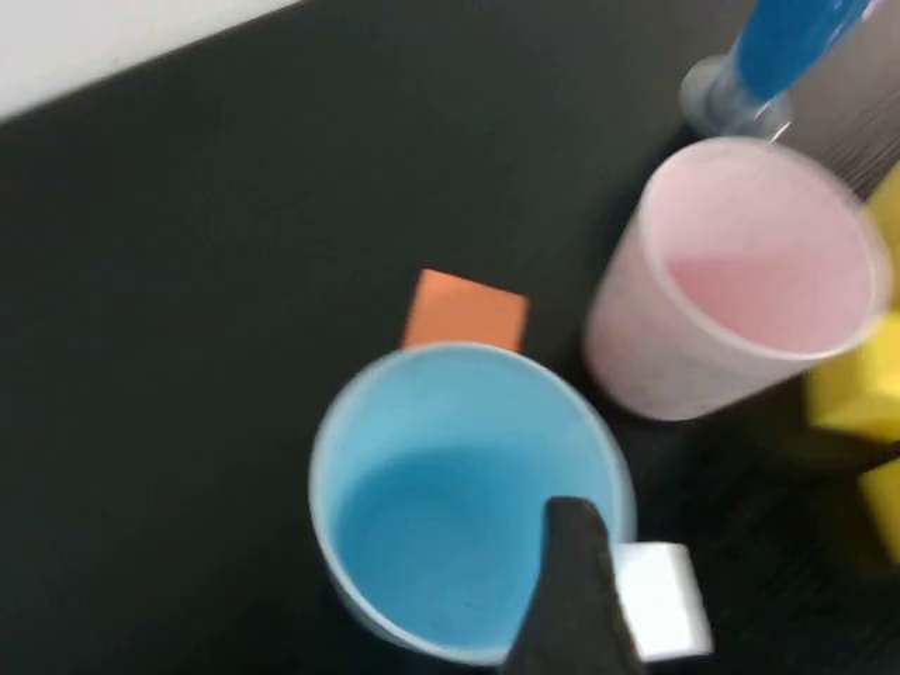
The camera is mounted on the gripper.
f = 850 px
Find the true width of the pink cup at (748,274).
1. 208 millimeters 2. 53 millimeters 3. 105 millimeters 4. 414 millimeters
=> 3
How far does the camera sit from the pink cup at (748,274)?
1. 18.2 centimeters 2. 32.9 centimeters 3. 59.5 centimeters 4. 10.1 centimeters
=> 2
